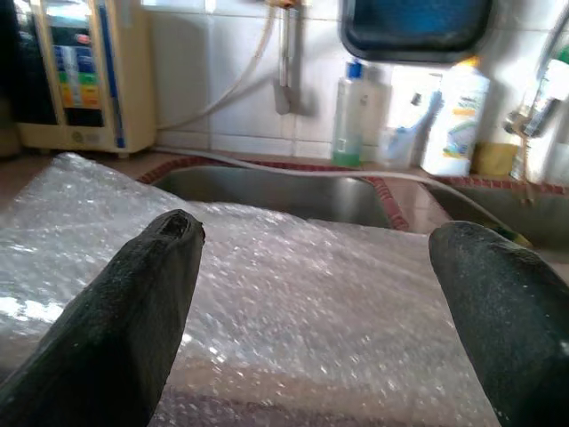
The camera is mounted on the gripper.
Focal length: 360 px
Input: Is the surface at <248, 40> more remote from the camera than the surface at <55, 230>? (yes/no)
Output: yes
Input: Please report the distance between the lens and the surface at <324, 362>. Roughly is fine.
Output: about 10 in
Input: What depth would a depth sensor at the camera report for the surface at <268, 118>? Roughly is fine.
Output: about 30 in
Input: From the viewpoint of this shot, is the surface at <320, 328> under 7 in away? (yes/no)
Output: no
